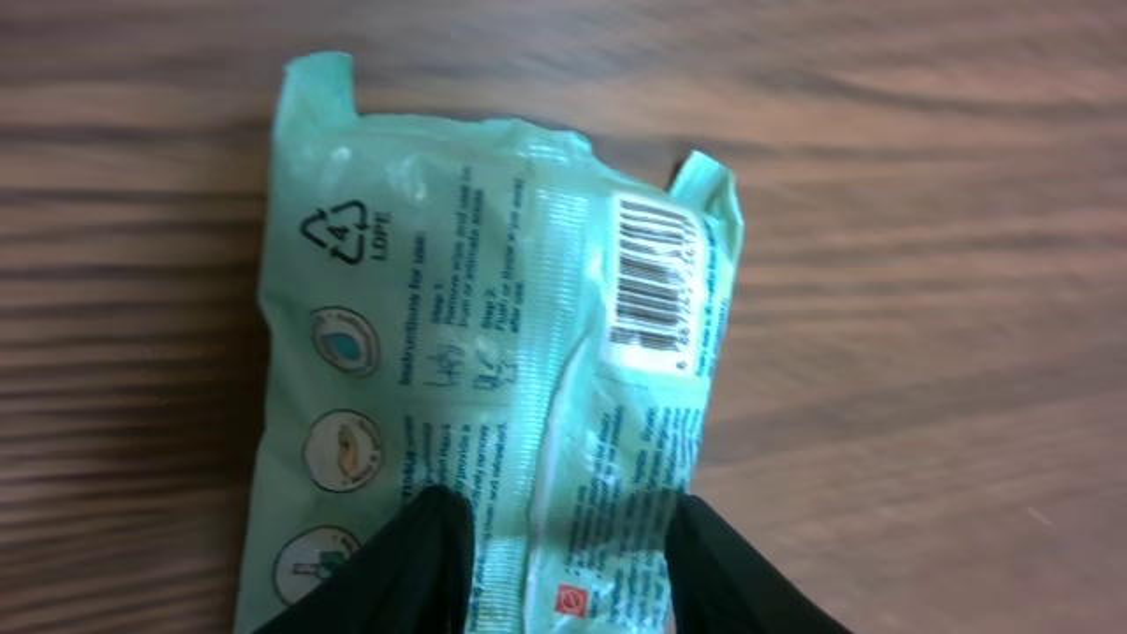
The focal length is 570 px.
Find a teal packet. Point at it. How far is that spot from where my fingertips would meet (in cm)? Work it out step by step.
Where the fingertips would meet: pixel (560, 520), depth ≈ 9.5 cm
Teal packet: pixel (495, 289), depth ≈ 8.5 cm
Forward = object depth - fingertip depth = 8.5 - 9.5 = -1.0 cm
Right of the fingertips ≈ -1.0 cm
Down from the fingertips ≈ -3.8 cm
Distance = √(forward² + right² + down²) = √((-1.0)² + (-1.0)² + (-3.8)²) = 4.1 cm
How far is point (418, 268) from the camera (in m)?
0.08
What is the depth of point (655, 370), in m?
0.09
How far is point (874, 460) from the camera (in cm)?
14.0
